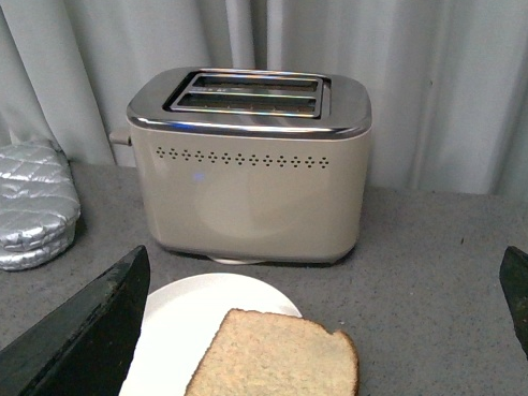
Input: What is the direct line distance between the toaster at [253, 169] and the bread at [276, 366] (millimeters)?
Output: 177 mm
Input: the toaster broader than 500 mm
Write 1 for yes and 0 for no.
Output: 0
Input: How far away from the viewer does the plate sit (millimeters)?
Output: 420 mm
